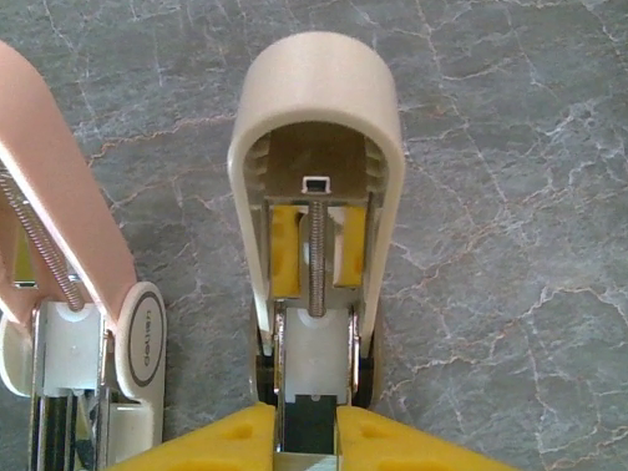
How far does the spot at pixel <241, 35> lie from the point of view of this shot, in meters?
about 0.131 m
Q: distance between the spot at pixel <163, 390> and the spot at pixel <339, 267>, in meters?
about 0.062 m
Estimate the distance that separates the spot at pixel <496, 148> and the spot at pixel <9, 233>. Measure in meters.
about 0.112 m
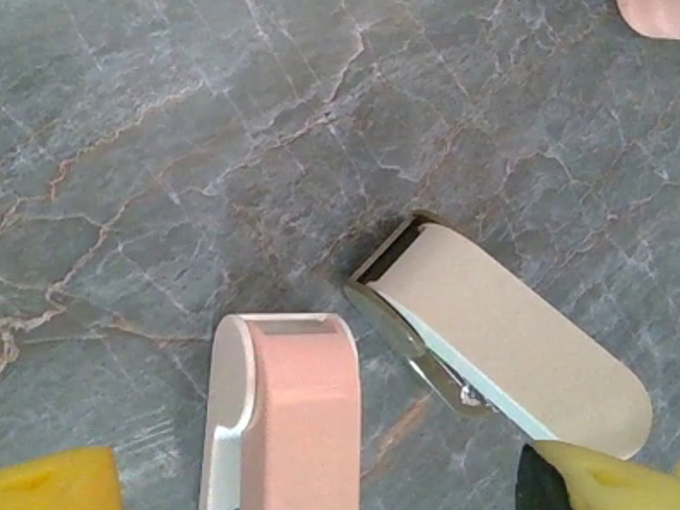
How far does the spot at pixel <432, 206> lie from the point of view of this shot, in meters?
about 0.183 m
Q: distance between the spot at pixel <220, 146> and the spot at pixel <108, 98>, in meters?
about 0.027 m
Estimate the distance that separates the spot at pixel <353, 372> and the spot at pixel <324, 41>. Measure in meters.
about 0.078 m
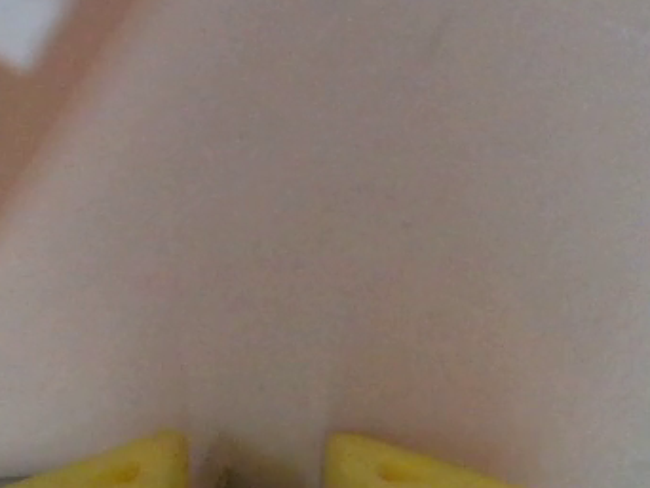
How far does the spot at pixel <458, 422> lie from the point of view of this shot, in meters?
about 0.090 m
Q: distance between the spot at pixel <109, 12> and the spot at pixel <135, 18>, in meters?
about 0.003 m
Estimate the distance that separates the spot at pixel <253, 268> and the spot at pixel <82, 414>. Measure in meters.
about 0.031 m
